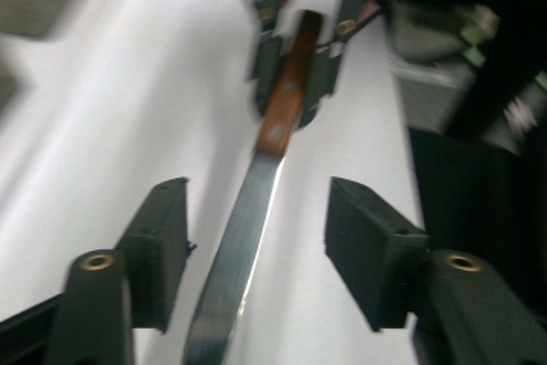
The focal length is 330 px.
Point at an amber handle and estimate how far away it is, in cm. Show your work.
Pixel: (284, 105)
Endpoints: (278, 79), (306, 89)
Size in the image = √((306 - 278)² + (89 - 79)²) = 30 px
Actual size ≈ 1.4 cm
Distance from the camera = focal length · actual size / size in the image = 330 · 1.4 / 30 = 15.4 cm
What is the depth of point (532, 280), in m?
0.232
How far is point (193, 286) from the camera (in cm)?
16.4
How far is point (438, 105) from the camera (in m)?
1.138
